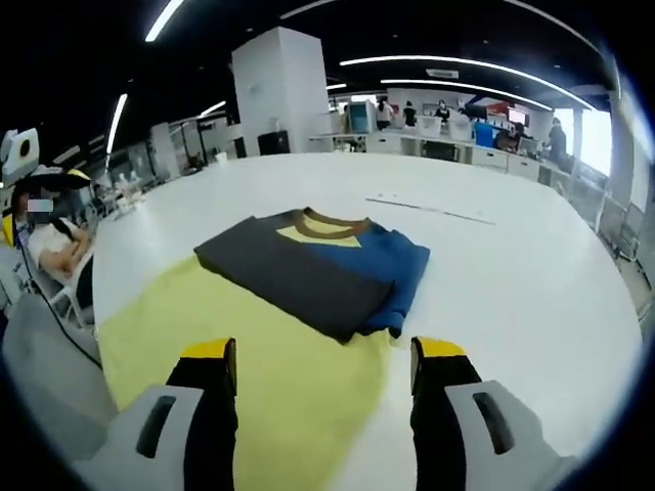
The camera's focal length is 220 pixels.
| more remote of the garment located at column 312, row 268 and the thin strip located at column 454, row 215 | The thin strip |
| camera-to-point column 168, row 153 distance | 4.594m |
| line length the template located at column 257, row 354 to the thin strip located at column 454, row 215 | 0.411m |
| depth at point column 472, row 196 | 0.447m |
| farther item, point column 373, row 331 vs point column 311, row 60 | Point column 311, row 60 |
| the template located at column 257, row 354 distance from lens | 0.179m |
